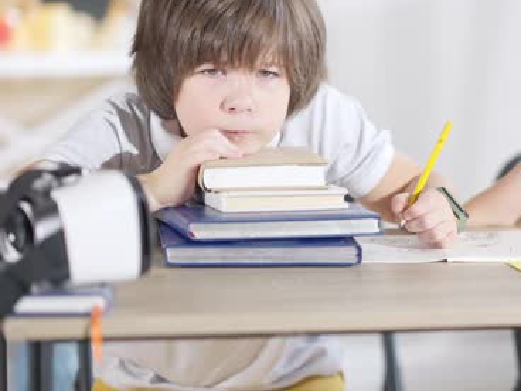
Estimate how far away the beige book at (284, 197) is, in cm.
188.2
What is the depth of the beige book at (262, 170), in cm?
190.1
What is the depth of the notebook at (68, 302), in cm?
168.0
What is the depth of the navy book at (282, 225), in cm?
185.1
